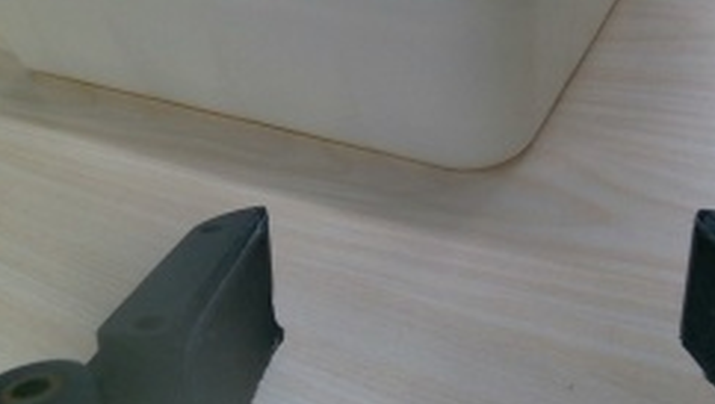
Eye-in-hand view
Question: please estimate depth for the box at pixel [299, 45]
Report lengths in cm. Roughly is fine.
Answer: 22

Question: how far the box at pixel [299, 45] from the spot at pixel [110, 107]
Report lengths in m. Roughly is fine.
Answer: 0.13

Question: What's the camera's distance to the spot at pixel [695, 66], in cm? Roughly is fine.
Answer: 25

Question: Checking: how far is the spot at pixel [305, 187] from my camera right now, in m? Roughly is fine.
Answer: 0.24

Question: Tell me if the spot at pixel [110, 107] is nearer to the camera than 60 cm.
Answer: yes

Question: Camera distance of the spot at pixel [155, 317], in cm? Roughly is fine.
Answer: 7

